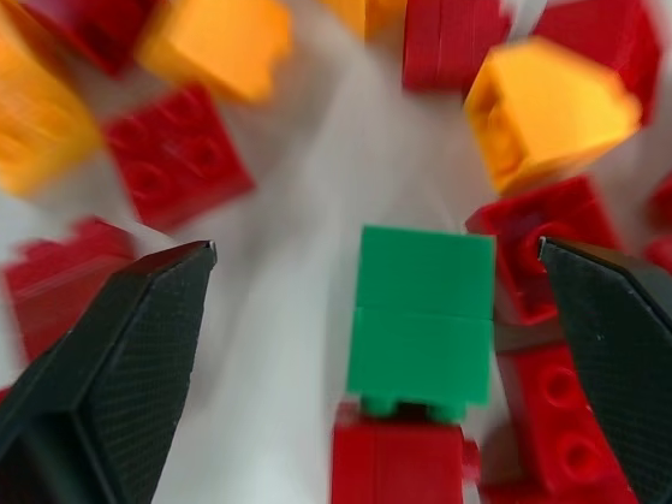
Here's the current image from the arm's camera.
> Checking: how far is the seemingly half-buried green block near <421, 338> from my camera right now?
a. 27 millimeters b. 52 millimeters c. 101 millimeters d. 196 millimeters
c
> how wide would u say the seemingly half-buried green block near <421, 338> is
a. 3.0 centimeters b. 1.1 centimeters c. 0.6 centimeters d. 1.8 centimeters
a
